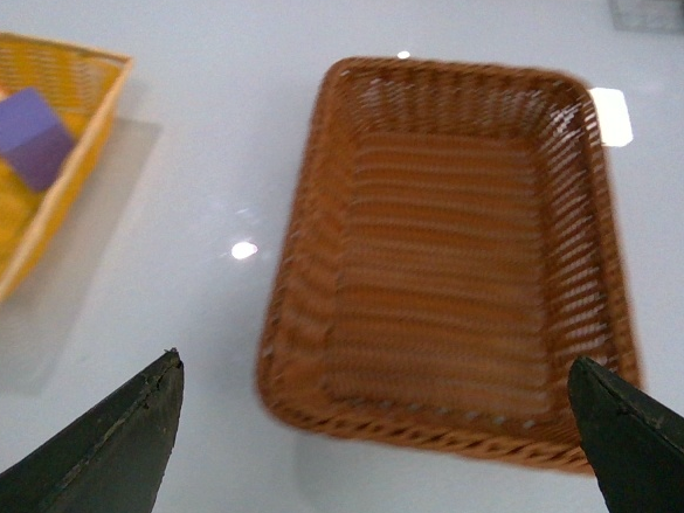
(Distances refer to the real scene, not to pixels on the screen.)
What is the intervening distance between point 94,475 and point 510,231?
41.3cm

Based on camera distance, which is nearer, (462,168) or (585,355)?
(585,355)

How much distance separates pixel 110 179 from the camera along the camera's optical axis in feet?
1.450

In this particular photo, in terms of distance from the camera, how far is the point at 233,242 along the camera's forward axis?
0.416 meters

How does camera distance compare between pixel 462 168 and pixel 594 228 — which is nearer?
pixel 594 228

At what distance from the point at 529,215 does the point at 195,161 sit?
324 mm

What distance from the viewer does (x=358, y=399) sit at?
0.345 meters

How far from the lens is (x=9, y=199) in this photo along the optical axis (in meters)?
0.417

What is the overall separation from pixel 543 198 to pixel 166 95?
15.83 inches

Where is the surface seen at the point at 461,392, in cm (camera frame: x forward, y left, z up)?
(35.0, -9.0, -10.2)

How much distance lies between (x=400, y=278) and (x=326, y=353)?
93 millimetres

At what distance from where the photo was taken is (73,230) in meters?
0.410

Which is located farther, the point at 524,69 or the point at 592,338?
the point at 524,69

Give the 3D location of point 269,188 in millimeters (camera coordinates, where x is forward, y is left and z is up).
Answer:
(448, 70, 65)

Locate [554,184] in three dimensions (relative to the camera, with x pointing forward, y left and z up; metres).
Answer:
(0.427, -0.195, 0.066)

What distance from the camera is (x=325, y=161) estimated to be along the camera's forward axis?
400 mm

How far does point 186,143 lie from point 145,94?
9.0 cm

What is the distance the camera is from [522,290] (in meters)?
0.399

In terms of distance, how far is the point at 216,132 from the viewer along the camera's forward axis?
0.477m

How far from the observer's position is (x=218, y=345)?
36.7 cm

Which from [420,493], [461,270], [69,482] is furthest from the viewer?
[461,270]

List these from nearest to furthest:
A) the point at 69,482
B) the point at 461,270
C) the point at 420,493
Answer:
the point at 69,482
the point at 420,493
the point at 461,270

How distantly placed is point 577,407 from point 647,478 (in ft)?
0.067
